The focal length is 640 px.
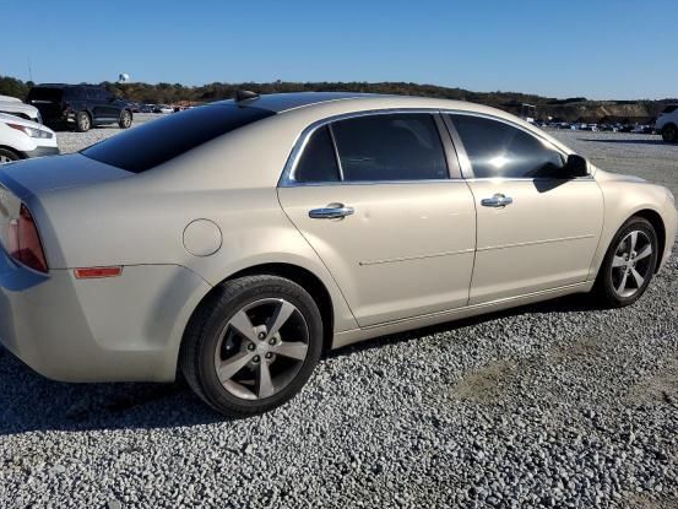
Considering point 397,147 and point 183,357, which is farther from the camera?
point 397,147

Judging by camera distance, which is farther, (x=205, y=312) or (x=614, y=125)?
(x=614, y=125)

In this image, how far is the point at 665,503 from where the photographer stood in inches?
103

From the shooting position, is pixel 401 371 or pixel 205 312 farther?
pixel 401 371

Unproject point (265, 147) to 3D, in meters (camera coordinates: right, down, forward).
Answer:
(-0.37, -0.54, 3.26)

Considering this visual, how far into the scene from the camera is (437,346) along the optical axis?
4.13 m

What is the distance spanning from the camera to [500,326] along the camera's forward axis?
4516 millimetres

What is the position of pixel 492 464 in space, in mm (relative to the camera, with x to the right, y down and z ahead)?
(678, 928, 2853)

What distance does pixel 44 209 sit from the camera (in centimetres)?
275

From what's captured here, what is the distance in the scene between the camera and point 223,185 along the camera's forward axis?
3089 millimetres

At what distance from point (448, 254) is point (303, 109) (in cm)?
117

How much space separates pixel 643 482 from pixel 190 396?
219cm

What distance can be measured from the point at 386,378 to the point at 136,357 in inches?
56.5

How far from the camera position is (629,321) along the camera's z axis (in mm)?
4719

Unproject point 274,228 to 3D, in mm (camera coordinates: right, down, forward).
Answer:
(-314, -124, 3107)

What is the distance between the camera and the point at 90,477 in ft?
8.72

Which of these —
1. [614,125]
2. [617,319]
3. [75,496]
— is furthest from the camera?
[614,125]

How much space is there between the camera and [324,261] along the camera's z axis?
3269 mm

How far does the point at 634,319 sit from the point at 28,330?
4057mm

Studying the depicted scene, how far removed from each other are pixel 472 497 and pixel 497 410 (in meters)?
0.80

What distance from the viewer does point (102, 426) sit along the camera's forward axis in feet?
10.1

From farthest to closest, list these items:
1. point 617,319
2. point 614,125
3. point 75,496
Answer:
point 614,125, point 617,319, point 75,496

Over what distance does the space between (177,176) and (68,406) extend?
1.32 meters
